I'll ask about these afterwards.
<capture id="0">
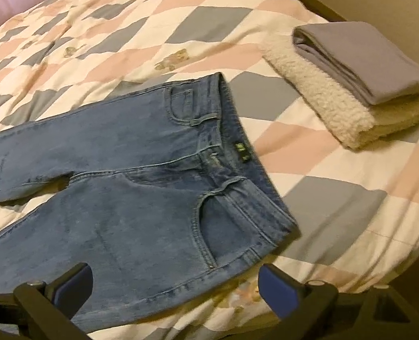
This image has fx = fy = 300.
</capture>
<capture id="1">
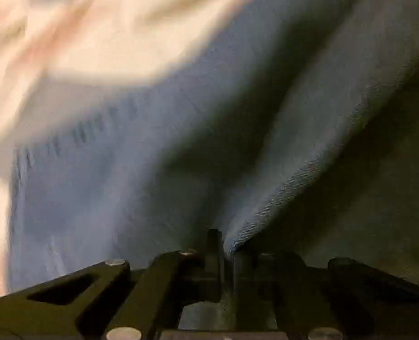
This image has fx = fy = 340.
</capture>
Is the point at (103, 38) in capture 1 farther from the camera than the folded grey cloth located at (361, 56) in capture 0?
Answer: no
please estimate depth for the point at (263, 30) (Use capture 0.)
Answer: 25.8 inches
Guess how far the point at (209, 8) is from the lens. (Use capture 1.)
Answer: 10.9 inches
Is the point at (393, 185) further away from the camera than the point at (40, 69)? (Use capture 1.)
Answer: no
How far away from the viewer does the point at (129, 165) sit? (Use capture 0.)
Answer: 18.5 inches
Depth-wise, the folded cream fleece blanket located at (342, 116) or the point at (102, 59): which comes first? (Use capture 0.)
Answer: the folded cream fleece blanket located at (342, 116)
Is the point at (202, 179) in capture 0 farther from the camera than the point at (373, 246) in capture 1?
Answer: yes
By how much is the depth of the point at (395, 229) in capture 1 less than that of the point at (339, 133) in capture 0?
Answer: 12.1 inches
